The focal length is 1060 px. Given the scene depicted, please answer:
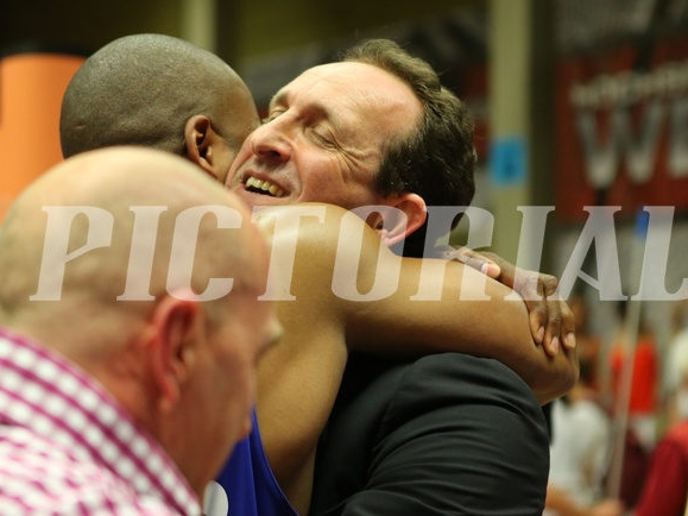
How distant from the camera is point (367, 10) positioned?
29.3 ft

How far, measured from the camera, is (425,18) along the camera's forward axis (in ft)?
27.4

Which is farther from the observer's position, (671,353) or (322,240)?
(671,353)

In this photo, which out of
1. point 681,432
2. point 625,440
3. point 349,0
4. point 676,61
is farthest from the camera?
point 349,0

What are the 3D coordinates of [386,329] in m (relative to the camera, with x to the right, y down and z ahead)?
(0.06, 0.11, 1.57)

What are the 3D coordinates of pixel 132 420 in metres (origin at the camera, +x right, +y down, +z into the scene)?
(-0.17, 0.13, 0.88)

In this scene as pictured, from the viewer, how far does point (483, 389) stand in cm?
154

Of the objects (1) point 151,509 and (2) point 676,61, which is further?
(2) point 676,61

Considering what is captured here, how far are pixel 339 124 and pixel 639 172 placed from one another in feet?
19.5

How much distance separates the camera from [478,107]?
8.11 metres

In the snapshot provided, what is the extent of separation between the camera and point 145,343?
889mm

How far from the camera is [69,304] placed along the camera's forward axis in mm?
895

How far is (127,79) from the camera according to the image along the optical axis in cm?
189

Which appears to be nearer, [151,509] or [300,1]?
[151,509]

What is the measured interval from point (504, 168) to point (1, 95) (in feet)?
12.0

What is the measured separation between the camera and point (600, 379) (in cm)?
683

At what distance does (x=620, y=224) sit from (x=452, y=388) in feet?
20.2

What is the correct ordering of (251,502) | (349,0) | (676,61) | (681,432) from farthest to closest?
(349,0), (676,61), (681,432), (251,502)

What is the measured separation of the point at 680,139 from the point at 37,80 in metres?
4.55

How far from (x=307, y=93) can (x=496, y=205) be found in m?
5.55

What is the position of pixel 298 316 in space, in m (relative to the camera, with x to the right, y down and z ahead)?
(-0.06, 0.08, 1.50)

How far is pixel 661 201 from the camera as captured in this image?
7.23 m

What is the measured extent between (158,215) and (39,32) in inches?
423
